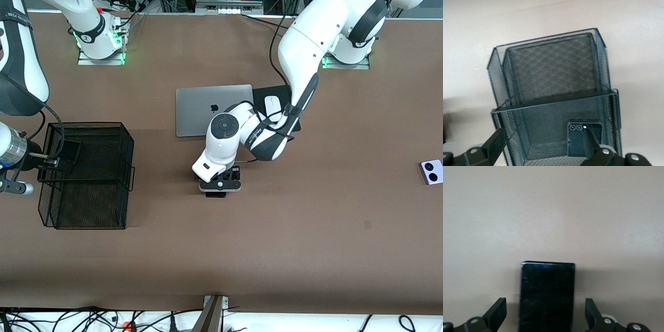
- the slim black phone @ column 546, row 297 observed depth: 16.2cm
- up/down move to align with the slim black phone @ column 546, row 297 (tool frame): up 0.5cm
